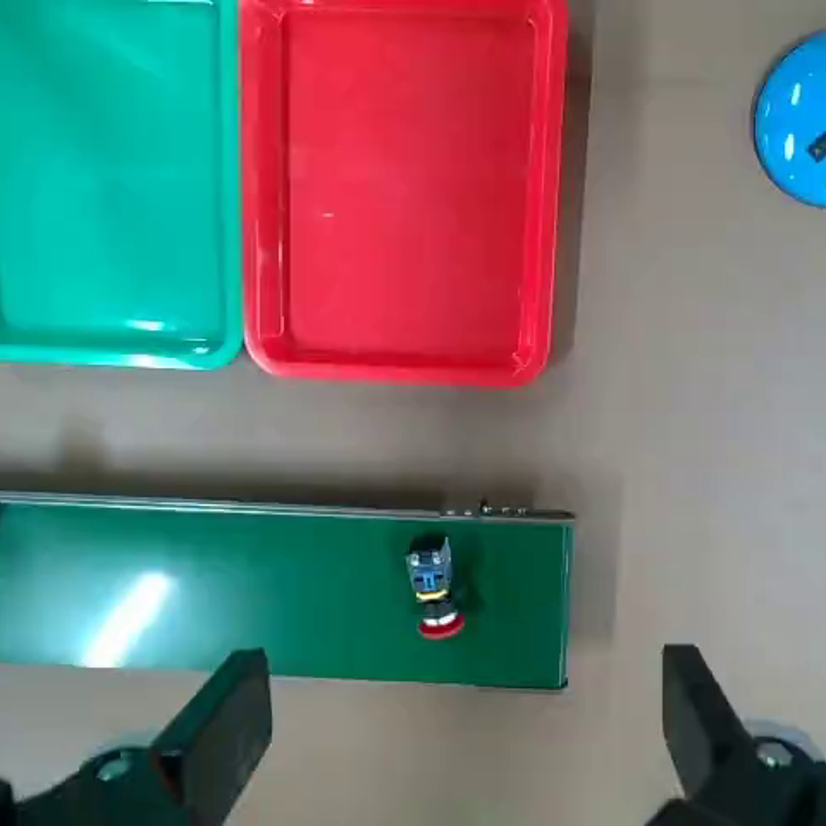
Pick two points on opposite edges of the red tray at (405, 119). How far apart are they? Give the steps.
Physical size ≈ 26.0 cm
Opposite edges: (245, 192), (556, 192)
Size in the image = 556 - 245 = 311 px
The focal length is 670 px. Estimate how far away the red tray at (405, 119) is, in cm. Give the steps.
Depth = focal length × physical size / size in the image = 670 × 26.0 / 311 = 56.0 cm
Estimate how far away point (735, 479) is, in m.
0.617
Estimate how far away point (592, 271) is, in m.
0.587
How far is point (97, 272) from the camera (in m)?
0.595
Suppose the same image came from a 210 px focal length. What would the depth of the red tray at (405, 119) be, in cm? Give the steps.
Depth = focal length × physical size / size in the image = 210 × 26.0 / 311 = 17.6 cm
